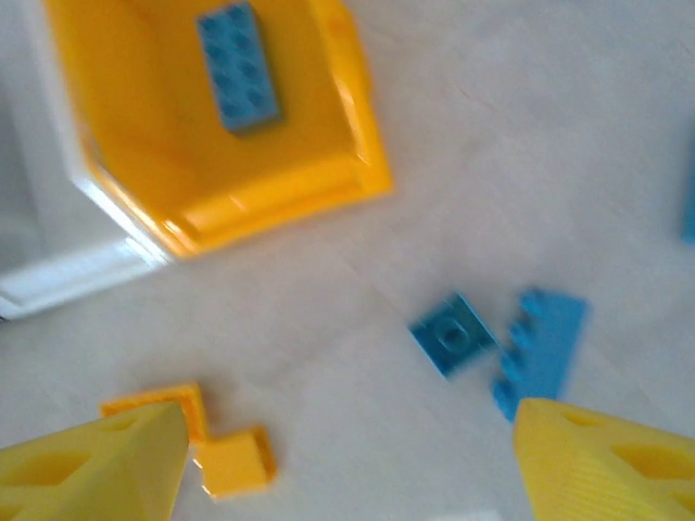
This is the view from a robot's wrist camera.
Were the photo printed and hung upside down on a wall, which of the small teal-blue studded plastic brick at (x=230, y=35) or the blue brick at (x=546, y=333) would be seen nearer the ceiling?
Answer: the blue brick
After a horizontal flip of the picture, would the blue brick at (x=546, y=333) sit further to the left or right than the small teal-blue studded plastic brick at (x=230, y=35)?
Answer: left
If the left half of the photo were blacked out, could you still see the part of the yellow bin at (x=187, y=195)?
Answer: no
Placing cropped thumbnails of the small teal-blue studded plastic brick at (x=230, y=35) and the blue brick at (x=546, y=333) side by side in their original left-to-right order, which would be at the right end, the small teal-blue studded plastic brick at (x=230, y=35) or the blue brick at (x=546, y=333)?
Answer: the blue brick
